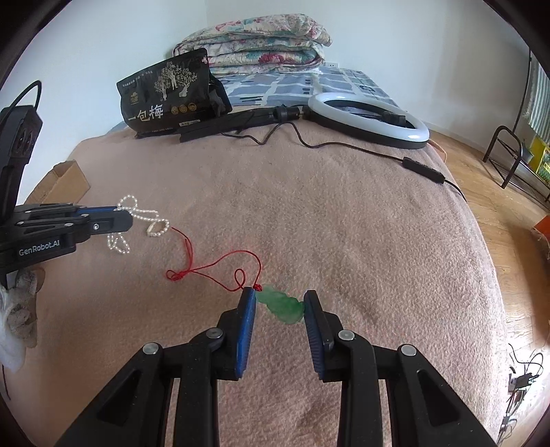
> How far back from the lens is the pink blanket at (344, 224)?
I'd estimate 186 mm.
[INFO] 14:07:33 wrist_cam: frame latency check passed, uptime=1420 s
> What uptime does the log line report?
1420 s
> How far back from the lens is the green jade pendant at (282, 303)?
117 mm, roughly.
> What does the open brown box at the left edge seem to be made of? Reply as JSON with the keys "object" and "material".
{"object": "brown box", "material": "cardboard"}
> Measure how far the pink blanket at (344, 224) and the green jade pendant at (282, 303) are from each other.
Around 103 mm, point to point.
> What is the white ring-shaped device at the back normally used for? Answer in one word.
Lighting
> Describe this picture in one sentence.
A black gripper holds a green pendant on a red cord above a pinkish-beige cloth surface, while another gripper at the left holds a string of white beads.
